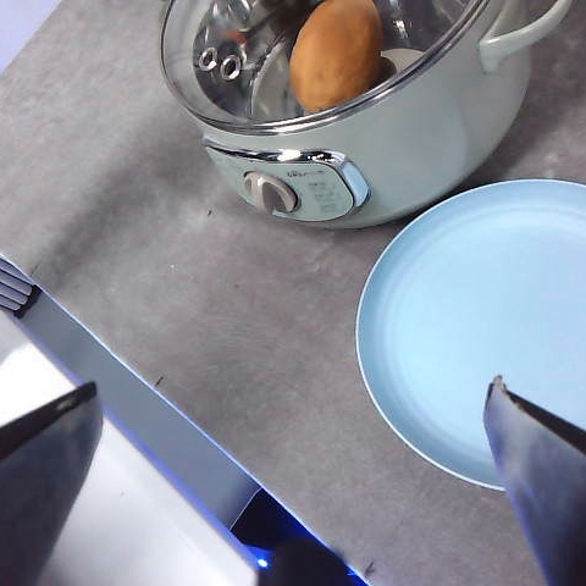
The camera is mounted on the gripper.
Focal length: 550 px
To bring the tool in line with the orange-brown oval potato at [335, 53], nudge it right.
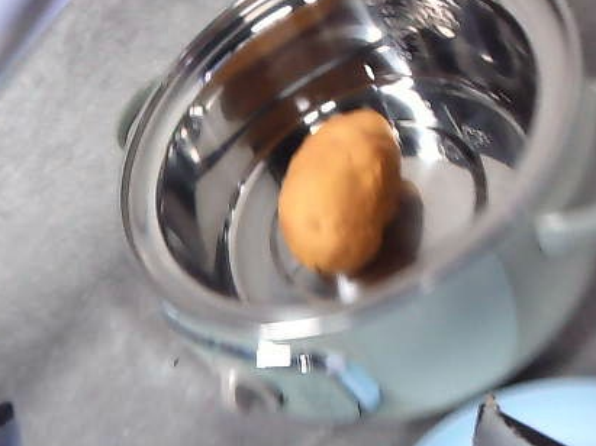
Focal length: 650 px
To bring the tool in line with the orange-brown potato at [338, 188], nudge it right.
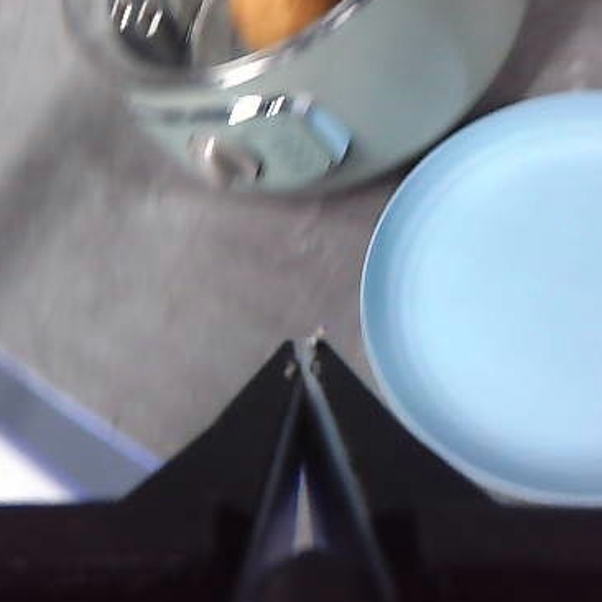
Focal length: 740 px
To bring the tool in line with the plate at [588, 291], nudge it right.
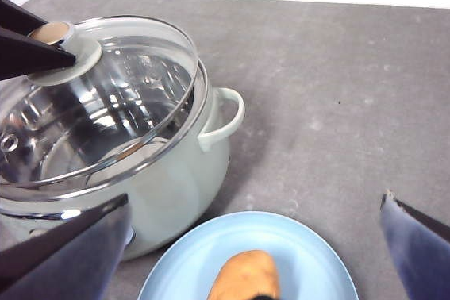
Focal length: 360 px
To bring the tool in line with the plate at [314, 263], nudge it right.
